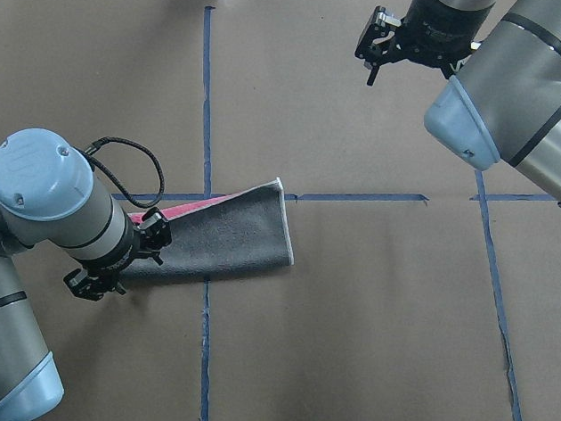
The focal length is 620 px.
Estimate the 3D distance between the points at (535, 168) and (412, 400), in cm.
38.0
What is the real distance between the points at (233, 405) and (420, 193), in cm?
40.8
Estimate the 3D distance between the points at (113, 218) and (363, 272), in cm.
39.0
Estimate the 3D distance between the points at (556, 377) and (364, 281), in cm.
27.3
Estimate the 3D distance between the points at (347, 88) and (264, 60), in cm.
13.8
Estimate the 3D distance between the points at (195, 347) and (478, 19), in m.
0.50
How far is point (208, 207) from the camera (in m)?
0.87
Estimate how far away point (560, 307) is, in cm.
84.6
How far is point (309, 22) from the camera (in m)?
1.01
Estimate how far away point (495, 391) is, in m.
0.80
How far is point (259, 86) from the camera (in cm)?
97.2
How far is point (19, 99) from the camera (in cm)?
95.0
